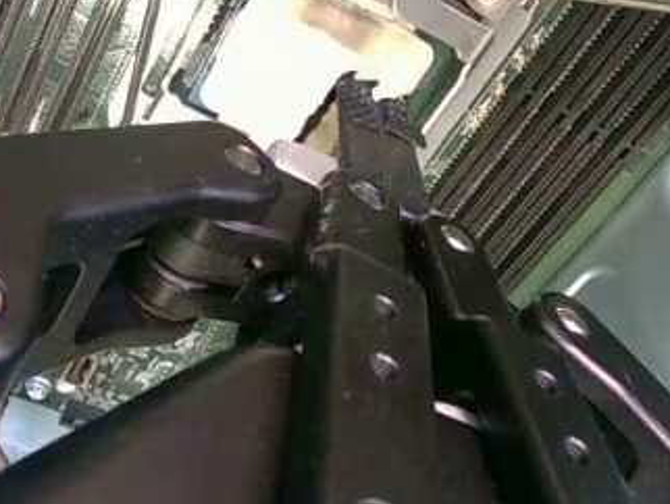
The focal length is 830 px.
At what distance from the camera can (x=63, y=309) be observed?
93 mm

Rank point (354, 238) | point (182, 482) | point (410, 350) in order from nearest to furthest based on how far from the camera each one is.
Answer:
1. point (182, 482)
2. point (410, 350)
3. point (354, 238)

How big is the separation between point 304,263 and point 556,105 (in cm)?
11.3

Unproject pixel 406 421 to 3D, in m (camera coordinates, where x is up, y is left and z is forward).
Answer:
(-0.015, -0.007, 0.078)

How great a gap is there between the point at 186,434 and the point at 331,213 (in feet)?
0.16

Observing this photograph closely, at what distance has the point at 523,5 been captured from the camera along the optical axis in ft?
0.59

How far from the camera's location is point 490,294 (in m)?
0.12

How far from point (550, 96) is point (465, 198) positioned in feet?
0.11

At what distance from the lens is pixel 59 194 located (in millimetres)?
85

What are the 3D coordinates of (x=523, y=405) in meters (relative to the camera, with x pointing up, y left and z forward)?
(-0.016, -0.020, 0.089)

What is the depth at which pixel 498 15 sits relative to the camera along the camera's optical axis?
180mm

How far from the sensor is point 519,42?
0.617ft

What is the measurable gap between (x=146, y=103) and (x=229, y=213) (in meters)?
0.09

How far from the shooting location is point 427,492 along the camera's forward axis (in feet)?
0.23

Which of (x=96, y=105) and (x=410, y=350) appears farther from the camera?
(x=96, y=105)

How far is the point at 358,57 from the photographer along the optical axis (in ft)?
0.59

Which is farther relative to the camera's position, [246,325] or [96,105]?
[96,105]
